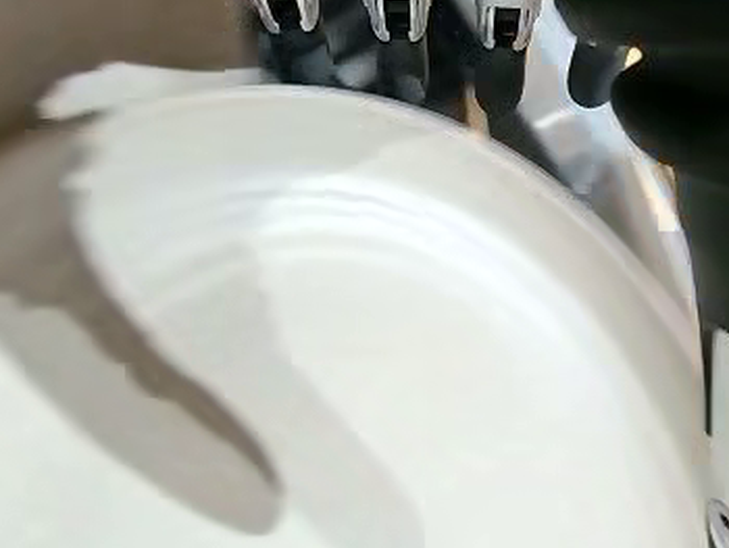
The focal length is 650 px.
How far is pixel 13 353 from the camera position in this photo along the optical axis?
0.193m

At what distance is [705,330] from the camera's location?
0.073 meters

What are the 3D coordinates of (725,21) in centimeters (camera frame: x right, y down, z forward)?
(3.0, -2.1, 4.9)

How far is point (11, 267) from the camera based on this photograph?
19.0 cm

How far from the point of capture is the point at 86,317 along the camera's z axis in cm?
19.6

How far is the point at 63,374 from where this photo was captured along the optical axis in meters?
0.195

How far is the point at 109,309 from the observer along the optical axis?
196mm

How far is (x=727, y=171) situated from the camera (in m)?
0.056

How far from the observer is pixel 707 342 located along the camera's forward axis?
74 millimetres

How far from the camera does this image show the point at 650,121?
0.201 ft
